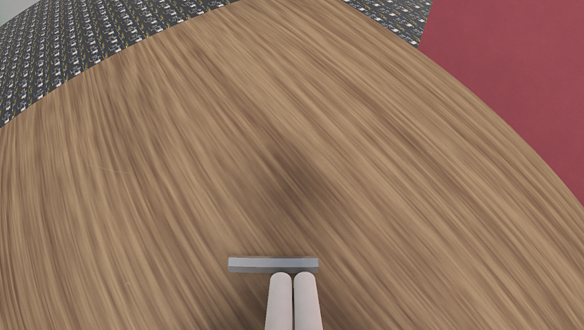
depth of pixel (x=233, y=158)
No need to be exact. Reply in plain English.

About 6 inches from the camera.

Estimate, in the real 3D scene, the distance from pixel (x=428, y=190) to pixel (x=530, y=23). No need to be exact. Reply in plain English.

About 17 inches, straight-line.

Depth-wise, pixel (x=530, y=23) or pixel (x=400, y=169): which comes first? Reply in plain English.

That would be pixel (x=400, y=169).

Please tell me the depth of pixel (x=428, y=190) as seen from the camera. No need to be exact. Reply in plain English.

Maybe 6 inches.

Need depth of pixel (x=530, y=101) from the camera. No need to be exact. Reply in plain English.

Roughly 16 inches.

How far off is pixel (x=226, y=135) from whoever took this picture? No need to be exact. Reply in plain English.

Roughly 7 inches.

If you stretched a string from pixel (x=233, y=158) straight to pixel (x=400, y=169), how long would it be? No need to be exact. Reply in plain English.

Estimated: 4 inches.

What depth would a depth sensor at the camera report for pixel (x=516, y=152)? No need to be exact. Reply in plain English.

Roughly 7 inches.

